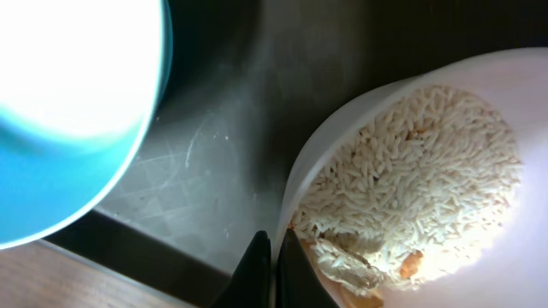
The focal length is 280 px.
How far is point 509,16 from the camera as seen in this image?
105mm

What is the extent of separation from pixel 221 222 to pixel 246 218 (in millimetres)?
11

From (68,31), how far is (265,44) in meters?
0.070

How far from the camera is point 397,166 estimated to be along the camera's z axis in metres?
0.109

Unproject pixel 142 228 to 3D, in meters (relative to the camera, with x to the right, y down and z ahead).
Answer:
(-0.058, 0.034, 0.125)

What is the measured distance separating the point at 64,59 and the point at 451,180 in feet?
0.514

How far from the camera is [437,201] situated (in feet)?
0.375

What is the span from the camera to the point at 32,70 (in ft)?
0.333

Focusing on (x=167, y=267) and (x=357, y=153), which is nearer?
(x=357, y=153)

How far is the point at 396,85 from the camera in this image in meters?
0.106

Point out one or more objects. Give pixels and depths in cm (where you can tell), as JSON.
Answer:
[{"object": "pinkish-white bowl", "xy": [343, 128]}, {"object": "blue bowl", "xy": [59, 102], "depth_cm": 10.5}]

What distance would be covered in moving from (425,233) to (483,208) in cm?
2.7

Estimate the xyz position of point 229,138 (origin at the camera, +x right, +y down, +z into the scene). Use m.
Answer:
(-0.017, -0.006, 0.114)

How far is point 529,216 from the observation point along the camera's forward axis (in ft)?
0.379

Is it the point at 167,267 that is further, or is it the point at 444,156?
the point at 167,267

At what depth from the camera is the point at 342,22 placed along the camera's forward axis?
0.103 m

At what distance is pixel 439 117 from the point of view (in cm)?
10.5

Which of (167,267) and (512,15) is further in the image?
(167,267)
